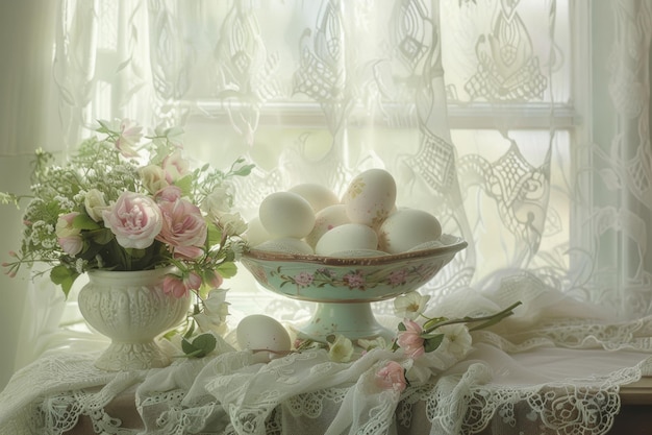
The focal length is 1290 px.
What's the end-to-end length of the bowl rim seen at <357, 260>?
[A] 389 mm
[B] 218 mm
[B] 218 mm
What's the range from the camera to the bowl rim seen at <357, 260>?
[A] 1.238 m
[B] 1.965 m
[A] 1.238 m
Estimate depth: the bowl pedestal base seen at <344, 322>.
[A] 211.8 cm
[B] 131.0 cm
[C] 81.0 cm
[B] 131.0 cm
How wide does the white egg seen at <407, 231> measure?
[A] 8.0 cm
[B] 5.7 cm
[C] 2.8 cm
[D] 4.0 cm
[D] 4.0 cm
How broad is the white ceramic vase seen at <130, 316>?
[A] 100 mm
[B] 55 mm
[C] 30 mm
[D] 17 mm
[A] 100 mm
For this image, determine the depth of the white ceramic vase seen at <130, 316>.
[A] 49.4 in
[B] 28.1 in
[A] 49.4 in
